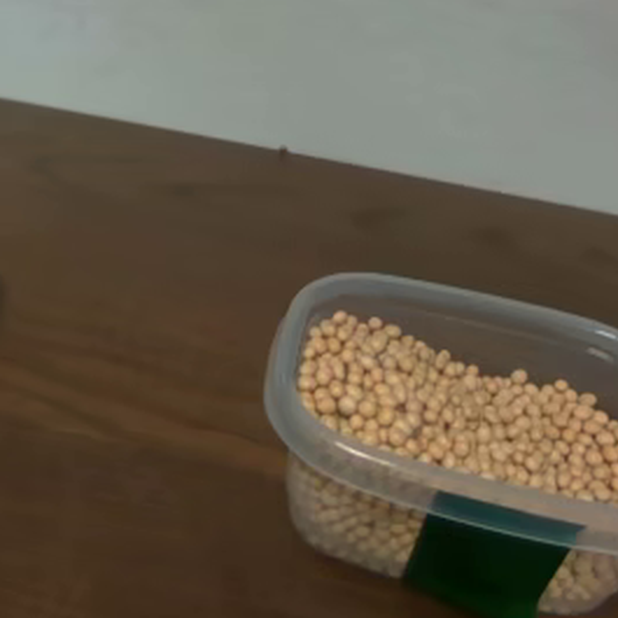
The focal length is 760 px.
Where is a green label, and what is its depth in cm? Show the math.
Pixel: (481, 567)
Endpoints: (422, 527), (549, 579)
Apparent size = √((549 - 422)² + (579 - 527)²) = 137 px
Real size ≈ 4.6 cm
Depth = focal length × real size / apparent size = 760 × 4.6 / 137 = 25.5 cm
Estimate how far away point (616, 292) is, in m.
0.489
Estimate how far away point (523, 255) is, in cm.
51.8
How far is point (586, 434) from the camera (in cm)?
30.4
